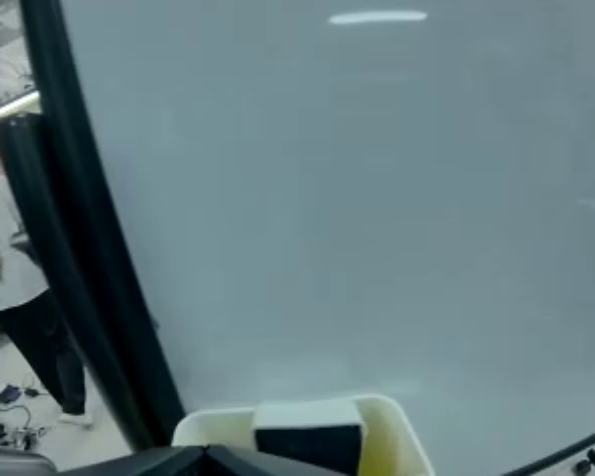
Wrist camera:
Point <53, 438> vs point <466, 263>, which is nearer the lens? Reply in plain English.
Point <466, 263>, by the look of it.
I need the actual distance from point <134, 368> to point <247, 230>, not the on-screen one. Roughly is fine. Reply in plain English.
That's roughly 0.09 metres.
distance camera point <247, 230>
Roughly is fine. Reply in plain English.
Point <247, 230> sits about 0.13 metres away.
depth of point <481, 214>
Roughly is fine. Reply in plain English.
0.16 metres.
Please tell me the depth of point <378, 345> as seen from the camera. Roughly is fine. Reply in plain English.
About 0.16 metres from the camera.
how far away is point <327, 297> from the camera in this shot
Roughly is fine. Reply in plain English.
Somewhere near 0.15 metres.
